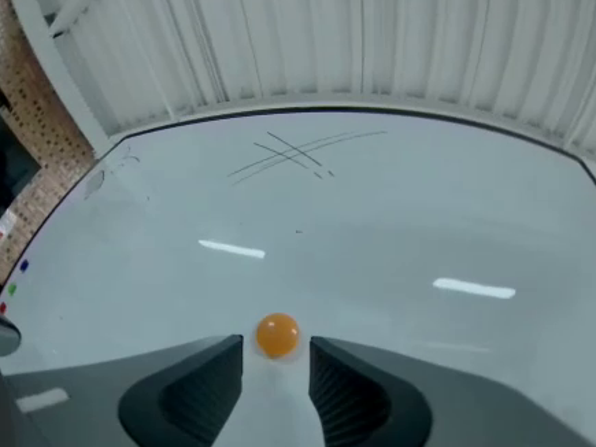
The magnet appears at a camera distance of 13 cm.
The magnet is approximately 3 cm in width.
